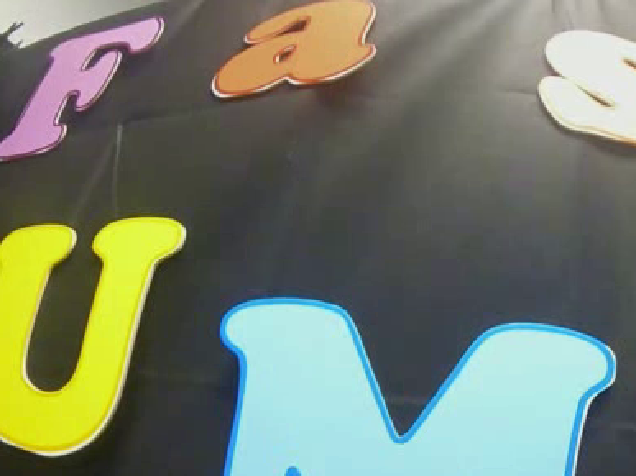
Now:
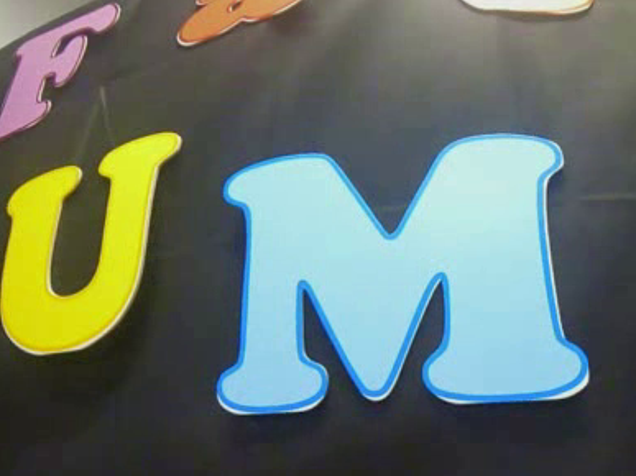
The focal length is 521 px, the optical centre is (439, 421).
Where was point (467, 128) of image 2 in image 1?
[516, 306]
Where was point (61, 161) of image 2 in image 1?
[58, 216]
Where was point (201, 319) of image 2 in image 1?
[181, 457]
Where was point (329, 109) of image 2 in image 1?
[361, 235]
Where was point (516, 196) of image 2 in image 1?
[551, 417]
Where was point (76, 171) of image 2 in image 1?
[70, 235]
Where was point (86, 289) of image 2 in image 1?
[61, 391]
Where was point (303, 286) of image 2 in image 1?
[292, 474]
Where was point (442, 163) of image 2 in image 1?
[477, 353]
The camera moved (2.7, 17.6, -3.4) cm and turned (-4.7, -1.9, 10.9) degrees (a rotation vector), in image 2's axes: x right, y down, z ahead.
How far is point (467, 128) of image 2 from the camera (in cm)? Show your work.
Match in image 1: (516, 306)
Lens distortion: too large to triangulate
Depth ~ 44.8 cm
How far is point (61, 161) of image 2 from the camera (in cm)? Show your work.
Match in image 1: (58, 216)
Lens distortion: too large to triangulate
Depth ~ 49.0 cm
